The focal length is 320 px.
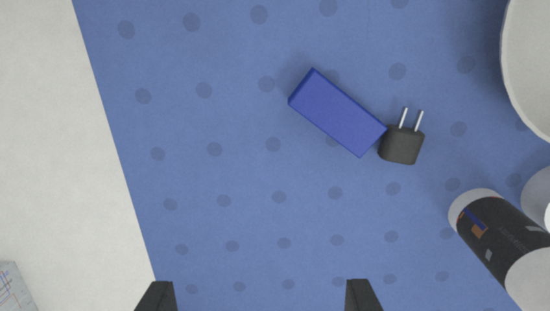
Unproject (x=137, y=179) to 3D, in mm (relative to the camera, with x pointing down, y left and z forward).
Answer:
(22, 125, 290)

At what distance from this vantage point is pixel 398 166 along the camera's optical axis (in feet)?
0.902

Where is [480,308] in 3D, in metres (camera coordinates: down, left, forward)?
(0.159, -0.214, 0.329)

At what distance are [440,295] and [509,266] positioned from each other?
0.134m

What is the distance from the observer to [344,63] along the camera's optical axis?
245mm

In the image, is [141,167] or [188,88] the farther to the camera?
[141,167]

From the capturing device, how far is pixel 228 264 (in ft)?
1.052

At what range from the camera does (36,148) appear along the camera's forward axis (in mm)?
1102

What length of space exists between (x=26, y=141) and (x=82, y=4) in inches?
43.96

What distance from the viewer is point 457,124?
260mm

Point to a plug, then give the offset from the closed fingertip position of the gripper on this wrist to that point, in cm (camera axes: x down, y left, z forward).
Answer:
(401, 141), offset (-7.1, -10.5, 11.3)

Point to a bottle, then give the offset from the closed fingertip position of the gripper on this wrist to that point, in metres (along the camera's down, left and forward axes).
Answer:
[506, 245], offset (0.002, -0.167, 0.087)

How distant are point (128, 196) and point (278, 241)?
3.311 feet

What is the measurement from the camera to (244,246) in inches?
12.29

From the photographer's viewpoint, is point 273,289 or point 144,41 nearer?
point 144,41

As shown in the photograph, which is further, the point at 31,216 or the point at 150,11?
the point at 31,216

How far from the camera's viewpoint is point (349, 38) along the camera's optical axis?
0.239 metres

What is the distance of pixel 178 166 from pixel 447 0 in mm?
249

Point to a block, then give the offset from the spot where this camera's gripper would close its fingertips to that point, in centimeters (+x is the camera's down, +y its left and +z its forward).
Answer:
(336,113), offset (-9.2, -5.2, 10.2)

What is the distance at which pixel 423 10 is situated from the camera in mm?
230
